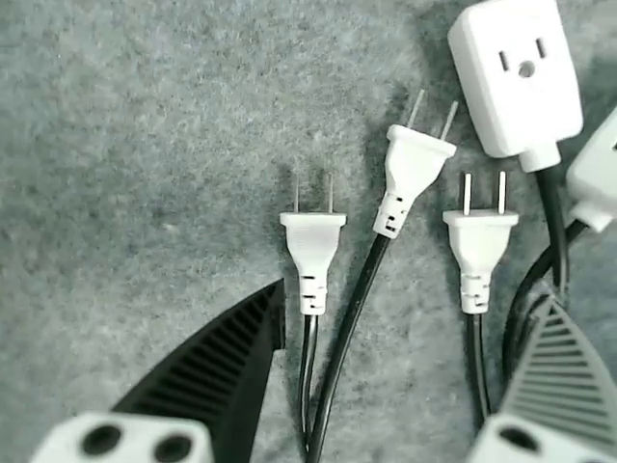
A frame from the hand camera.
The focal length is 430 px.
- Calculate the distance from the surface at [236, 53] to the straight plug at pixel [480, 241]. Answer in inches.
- 4.4 inches.
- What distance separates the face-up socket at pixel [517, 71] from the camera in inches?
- 5.4 inches.
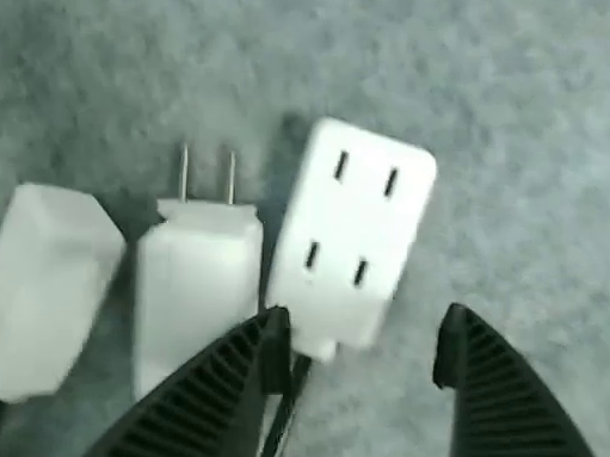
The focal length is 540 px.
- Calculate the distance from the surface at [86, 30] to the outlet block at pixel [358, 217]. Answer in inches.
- 3.7 inches.
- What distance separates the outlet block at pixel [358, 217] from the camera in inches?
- 4.9 inches.
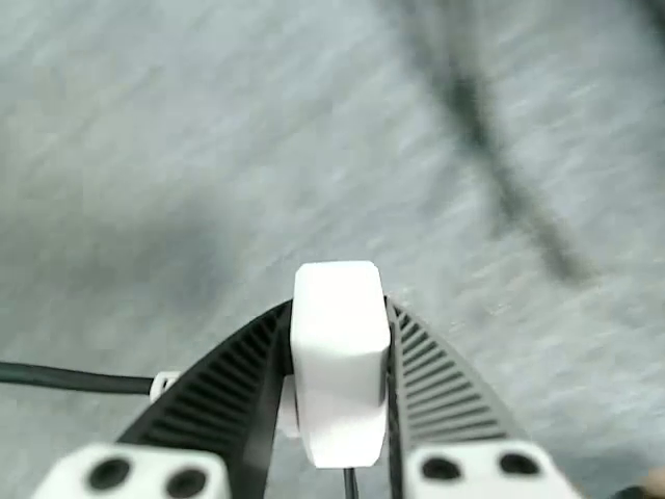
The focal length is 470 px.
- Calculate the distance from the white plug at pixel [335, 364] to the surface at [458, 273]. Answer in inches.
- 3.9 inches.
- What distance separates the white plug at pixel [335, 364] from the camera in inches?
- 4.5 inches.
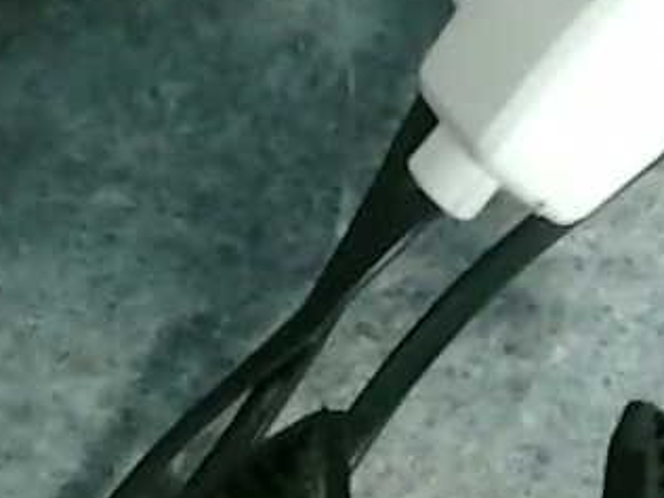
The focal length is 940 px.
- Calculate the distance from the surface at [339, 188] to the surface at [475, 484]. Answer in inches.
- 2.1 inches.
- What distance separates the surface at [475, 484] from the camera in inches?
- 6.0 inches.
